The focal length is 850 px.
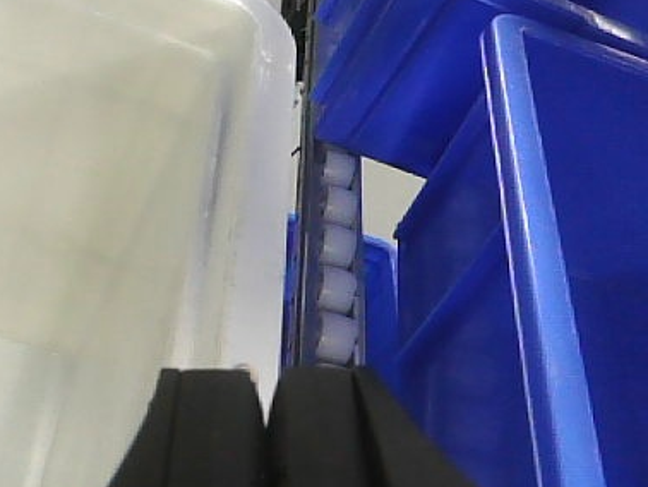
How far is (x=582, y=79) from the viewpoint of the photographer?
0.484 m

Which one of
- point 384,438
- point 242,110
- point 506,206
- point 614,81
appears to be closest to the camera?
point 384,438

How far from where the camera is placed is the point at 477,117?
474mm

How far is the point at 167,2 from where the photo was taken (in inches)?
10.31

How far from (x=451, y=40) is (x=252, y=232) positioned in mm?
322

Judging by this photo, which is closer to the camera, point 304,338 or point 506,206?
point 506,206

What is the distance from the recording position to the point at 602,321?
23.14 inches

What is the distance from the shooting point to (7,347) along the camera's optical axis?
384mm

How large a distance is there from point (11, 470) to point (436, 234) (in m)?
0.265

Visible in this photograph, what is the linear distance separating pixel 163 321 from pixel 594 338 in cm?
38.3

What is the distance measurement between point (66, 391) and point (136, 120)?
0.478ft

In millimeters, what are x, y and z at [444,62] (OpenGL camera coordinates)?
(73, 111, -520)

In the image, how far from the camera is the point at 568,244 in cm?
57.5

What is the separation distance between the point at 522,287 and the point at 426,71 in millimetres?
223

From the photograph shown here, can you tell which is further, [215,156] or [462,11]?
[462,11]

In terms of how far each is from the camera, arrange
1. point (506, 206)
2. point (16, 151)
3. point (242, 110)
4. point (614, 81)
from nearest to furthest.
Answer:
point (242, 110) → point (16, 151) → point (506, 206) → point (614, 81)

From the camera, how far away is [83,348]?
378 millimetres

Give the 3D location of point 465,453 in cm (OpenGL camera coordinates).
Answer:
(6.3, -9.3, -39.1)

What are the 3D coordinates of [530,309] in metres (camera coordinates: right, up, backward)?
(0.078, -0.025, -0.331)

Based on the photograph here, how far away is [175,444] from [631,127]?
1.519ft

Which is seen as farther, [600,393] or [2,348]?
[600,393]

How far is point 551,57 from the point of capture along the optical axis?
1.553 ft

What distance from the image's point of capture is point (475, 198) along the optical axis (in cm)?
46.2
